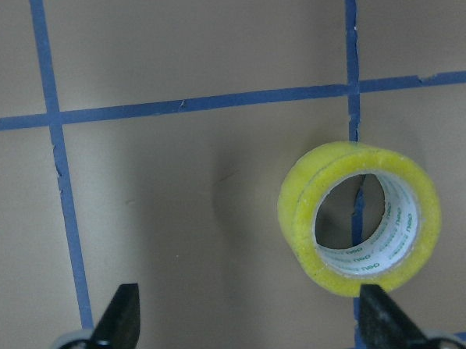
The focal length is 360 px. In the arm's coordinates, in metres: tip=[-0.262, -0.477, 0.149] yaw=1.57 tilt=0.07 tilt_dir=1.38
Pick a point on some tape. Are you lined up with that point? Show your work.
Tape: at (396, 251)
Spot straight below the gripper: (223, 209)
Error right in the image ≈ 0.131 m
Error up in the image ≈ -0.029 m
Image right, in the arm's axes = (cos(yaw), sin(yaw)) = (cos(1.57), sin(1.57)) = (0.001, 1.000)
Image up, in the arm's axes = (-sin(yaw), cos(yaw)) = (-1.000, 0.001)
Move = error right × image right + error up × image up = 0.131 × (0.001, 1.000) + (-0.029) × (-1.000, 0.001) = (0.029, 0.131) m
Target = tip + move = (-0.262, -0.477) + (0.029, 0.131) = (-0.233, -0.346) m
Distance to move = √(0.029² + 0.131²) = 0.134 m
Lined up (within 0.02 m)? 0.134 ≥ 0.02, so no
